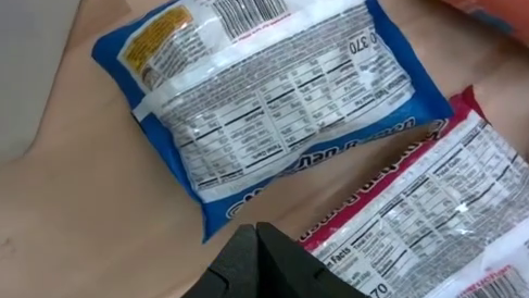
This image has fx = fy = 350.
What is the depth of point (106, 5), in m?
0.194
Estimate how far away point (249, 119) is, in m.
0.162
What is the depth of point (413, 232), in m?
0.173
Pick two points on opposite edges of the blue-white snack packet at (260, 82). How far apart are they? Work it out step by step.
Actual size: about 13.5 cm
Endpoints: (150, 139), (387, 18)
Apparent size = sqrt((387 - 150)^2 + (139 - 18)^2) = 266 px
